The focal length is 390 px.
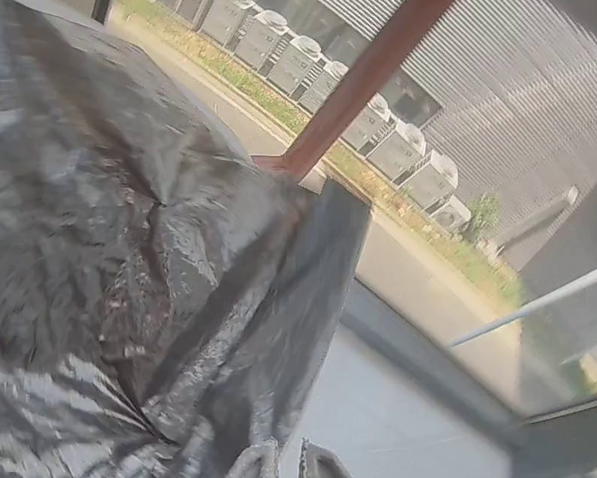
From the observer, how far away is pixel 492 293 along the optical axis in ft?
2.337

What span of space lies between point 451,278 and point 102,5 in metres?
0.787

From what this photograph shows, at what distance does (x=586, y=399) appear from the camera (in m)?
0.800

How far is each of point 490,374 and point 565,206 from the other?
465mm

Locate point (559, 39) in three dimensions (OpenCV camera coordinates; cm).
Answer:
(34.9, -26.6, 43.2)

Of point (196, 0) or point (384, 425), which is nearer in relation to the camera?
point (196, 0)

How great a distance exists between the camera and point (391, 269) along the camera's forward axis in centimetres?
74.9

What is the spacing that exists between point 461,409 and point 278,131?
2.406ft

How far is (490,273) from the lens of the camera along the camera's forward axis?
0.703 metres

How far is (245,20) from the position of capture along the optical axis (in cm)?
54.3

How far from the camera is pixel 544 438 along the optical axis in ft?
2.891

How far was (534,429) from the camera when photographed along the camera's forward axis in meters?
0.923

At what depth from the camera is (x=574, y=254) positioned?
1.979 ft

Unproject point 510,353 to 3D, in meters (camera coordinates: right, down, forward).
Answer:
(0.475, 0.252, 0.791)

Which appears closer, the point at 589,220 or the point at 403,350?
the point at 589,220

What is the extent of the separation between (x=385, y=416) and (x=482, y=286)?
32.6 centimetres

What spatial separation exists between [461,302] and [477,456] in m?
0.433

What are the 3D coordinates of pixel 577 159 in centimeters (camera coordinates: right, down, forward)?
(42.7, -12.3, 51.9)

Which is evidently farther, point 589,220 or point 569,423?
point 569,423

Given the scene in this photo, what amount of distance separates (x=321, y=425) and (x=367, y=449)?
4.59 inches

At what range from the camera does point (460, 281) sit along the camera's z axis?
0.718 metres
